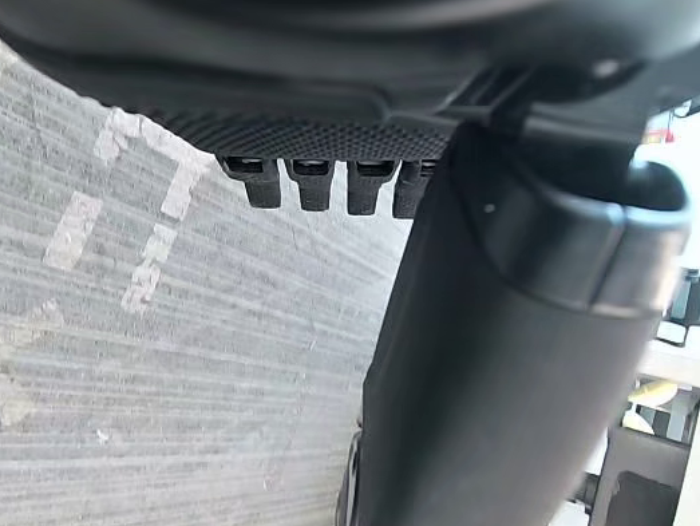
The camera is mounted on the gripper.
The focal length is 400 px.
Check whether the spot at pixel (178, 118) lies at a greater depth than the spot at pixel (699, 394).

no

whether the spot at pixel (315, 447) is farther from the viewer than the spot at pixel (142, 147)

yes

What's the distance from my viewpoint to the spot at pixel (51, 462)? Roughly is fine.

57 centimetres

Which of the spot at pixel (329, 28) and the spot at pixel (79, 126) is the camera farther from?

the spot at pixel (79, 126)

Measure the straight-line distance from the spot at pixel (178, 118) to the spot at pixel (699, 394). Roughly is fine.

103 centimetres

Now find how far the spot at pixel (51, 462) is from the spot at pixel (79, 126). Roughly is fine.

49 centimetres

